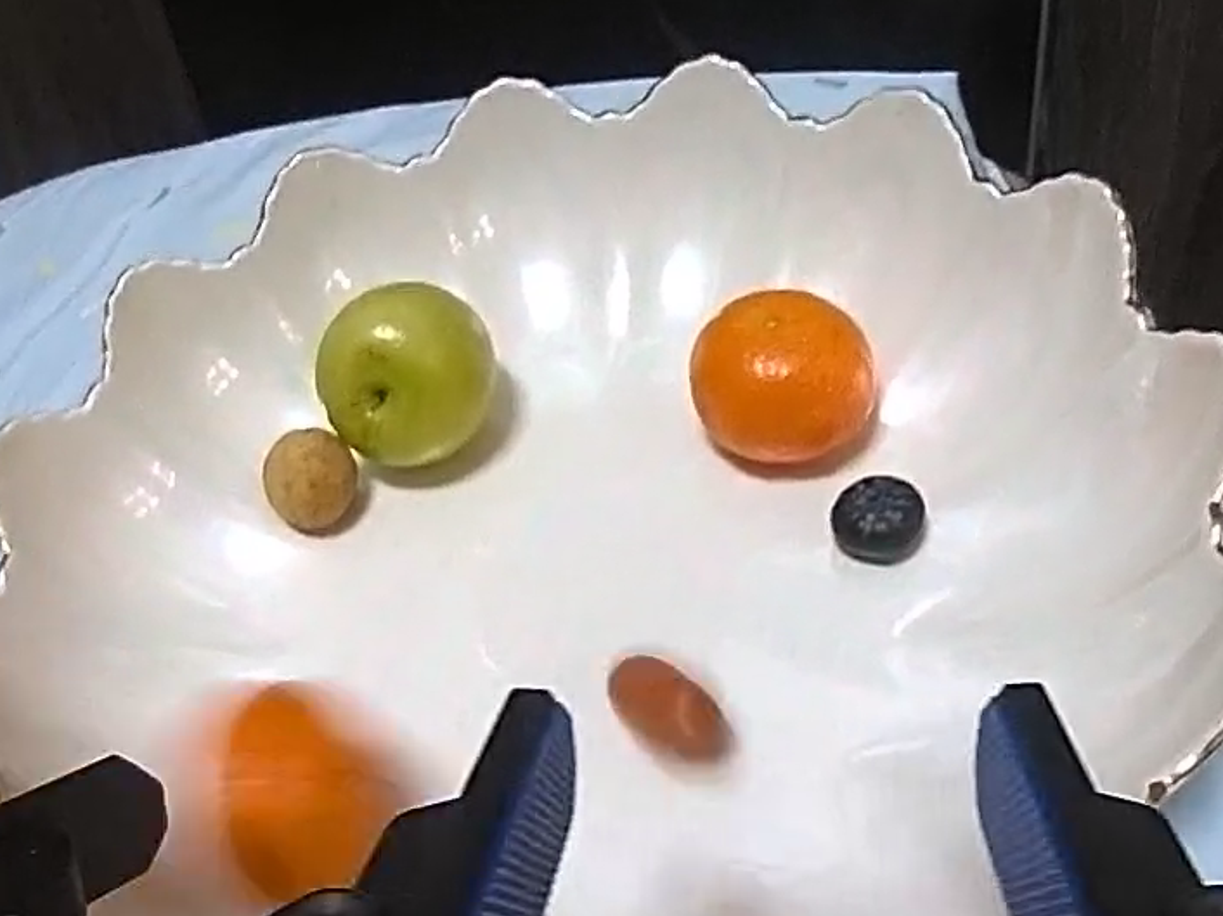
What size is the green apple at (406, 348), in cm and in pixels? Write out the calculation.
Actual span ≈ 4.7 cm
Endpoints: (406, 283), (406, 468)
Span in pixels = 468 − 283 = 185 px
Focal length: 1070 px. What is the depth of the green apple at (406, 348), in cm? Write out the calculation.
Depth = focal length × actual span / span in pixels = 1070 × 4.7 / 185 = 27.2 cm
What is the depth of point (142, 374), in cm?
25.0
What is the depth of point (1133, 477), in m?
0.215
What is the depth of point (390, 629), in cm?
24.5
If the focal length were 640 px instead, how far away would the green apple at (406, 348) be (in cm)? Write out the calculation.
Depth = focal length × actual span / span in pixels = 640 × 4.7 / 185 = 16.3 cm
